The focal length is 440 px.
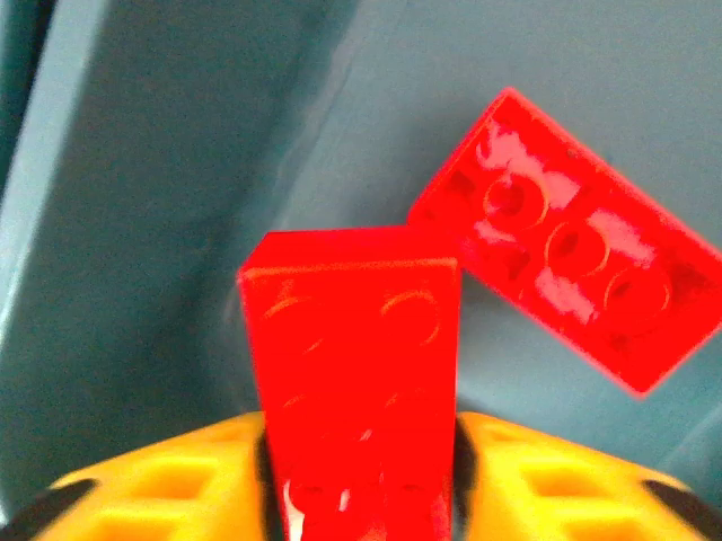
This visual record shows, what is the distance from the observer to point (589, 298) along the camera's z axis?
0.301 ft

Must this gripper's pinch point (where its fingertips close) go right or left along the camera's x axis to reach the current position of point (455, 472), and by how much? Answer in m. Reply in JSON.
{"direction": "right", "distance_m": 0.018}

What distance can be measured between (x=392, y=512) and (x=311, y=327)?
0.039m

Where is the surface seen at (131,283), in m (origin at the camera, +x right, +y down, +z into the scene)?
(-0.045, 0.003, 0.085)

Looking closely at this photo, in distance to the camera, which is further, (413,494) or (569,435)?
(569,435)

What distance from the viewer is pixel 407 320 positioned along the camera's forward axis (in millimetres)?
66

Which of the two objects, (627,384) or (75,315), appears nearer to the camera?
(75,315)

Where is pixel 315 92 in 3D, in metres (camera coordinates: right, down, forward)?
(-0.012, -0.042, 0.107)

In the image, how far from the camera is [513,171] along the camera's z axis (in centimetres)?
8.8

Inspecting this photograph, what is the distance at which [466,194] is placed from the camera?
0.295ft

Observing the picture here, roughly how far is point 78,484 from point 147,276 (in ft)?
0.128

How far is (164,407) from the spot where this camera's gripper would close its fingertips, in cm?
5.0

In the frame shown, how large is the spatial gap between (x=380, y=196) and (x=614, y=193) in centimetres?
5.3

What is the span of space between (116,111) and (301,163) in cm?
5.5

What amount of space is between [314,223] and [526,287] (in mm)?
56

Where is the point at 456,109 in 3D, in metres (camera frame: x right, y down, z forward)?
(0.022, -0.038, 0.107)

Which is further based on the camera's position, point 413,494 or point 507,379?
point 507,379

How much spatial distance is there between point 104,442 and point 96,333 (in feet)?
0.076

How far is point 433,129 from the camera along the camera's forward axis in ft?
0.357

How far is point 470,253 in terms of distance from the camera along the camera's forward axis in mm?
92

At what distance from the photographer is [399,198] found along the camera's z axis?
0.114 m

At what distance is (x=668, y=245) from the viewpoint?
87 mm

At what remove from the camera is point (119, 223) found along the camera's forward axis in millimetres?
73

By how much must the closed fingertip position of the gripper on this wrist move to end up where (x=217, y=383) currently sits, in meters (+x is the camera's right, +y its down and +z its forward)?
(-0.043, -0.002, 0.033)

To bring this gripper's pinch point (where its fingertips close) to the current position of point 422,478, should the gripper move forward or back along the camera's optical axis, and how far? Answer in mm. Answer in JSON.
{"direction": "back", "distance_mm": 17}

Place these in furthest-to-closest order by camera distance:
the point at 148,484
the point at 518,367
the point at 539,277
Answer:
the point at 518,367 > the point at 539,277 > the point at 148,484

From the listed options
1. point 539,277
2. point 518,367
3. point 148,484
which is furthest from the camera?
point 518,367
